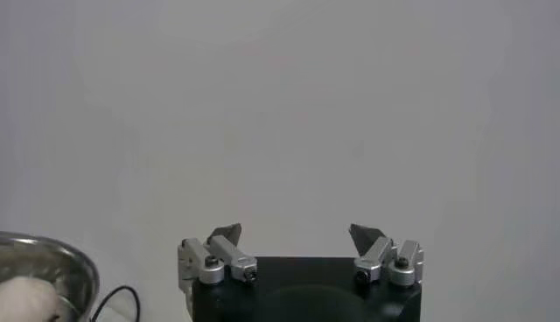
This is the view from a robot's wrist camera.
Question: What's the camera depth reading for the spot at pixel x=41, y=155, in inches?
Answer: 25.7 inches.

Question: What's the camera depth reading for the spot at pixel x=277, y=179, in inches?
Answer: 18.3 inches.

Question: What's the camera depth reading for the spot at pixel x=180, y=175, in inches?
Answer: 20.7 inches.

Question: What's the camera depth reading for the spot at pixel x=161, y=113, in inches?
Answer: 21.0 inches.

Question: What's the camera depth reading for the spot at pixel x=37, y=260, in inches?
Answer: 14.8 inches.

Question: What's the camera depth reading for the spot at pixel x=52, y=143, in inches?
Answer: 25.1 inches.

